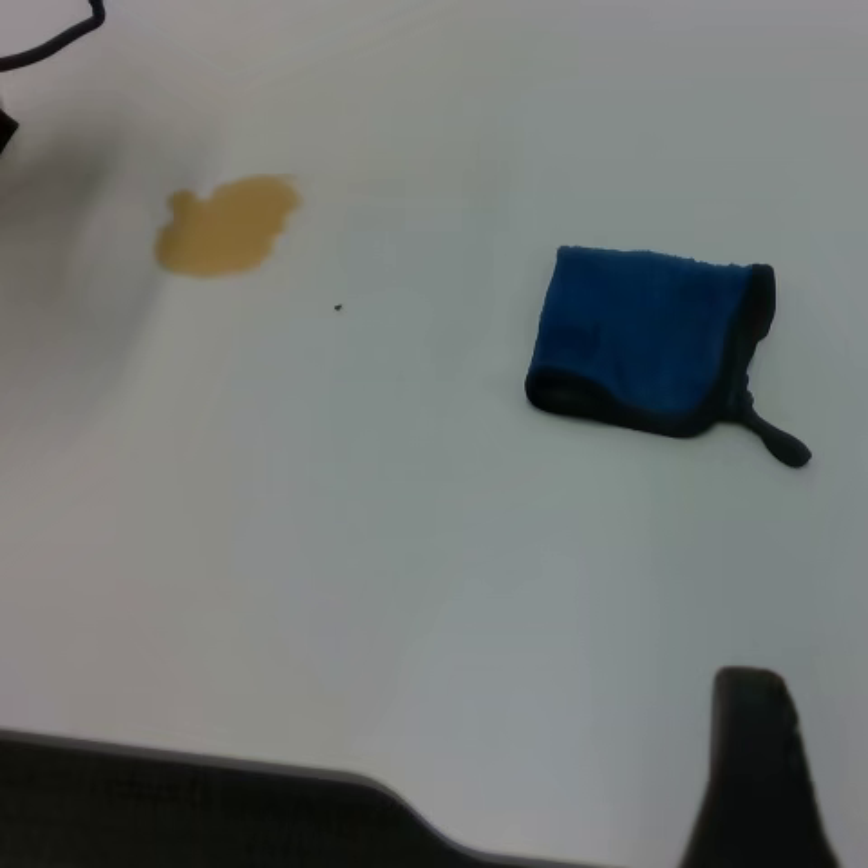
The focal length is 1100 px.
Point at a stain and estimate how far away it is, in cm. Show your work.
Position in the image: (219, 235)
Edge pixels: (155, 243), (288, 216)
Span in pixels = √((288 - 155)² + (243 - 216)²) = 136 px
Physical span ≈ 7.3 cm
Distance from the camera = focal length × physical span / span in pixels = 1100 × 7.3 / 136 = 59.0 cm
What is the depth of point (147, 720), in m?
0.469
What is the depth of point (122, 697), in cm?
47.4
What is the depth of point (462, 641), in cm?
48.8
